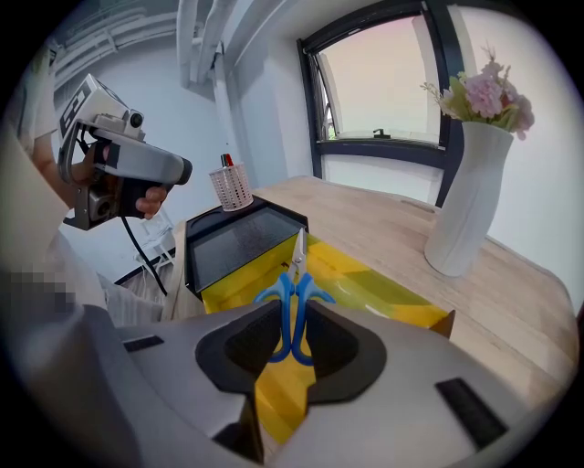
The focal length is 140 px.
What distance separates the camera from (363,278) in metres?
0.179

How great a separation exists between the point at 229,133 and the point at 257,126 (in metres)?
0.343

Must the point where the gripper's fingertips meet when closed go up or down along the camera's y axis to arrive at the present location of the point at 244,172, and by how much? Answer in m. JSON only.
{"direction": "up", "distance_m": 0.194}

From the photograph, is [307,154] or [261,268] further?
[307,154]

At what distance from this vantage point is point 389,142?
0.595m

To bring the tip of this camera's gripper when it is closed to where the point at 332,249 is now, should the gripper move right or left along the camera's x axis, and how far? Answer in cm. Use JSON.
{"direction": "right", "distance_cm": 6.7}

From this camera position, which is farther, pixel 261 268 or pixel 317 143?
pixel 317 143

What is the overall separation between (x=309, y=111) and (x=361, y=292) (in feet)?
3.917

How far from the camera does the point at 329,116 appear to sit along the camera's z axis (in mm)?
902

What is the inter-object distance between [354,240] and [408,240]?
124mm

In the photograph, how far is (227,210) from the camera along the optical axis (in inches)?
12.33

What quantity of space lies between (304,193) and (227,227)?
37.6 centimetres

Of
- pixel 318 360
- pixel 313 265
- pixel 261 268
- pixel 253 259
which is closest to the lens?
pixel 318 360

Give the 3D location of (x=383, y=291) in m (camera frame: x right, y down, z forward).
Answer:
(0.120, 0.077, 0.156)

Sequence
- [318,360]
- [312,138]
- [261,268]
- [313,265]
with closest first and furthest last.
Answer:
[318,360] < [261,268] < [313,265] < [312,138]

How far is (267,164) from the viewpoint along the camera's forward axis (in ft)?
3.841

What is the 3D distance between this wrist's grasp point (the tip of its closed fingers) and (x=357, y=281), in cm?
13.4

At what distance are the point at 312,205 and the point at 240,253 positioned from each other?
1.040 ft

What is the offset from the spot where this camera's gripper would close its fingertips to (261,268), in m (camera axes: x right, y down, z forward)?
(-0.045, 0.003, 0.106)

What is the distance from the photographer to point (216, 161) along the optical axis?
1.370 meters

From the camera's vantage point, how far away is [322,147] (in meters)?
0.959

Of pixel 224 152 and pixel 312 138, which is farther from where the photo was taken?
pixel 224 152

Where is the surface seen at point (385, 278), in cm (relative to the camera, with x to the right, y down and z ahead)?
(11.7, 5.8, 15.2)

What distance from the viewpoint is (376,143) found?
650mm

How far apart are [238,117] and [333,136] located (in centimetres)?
106.6

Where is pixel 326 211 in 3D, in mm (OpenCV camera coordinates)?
(98, -65, 407)

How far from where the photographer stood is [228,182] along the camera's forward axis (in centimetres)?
27.3
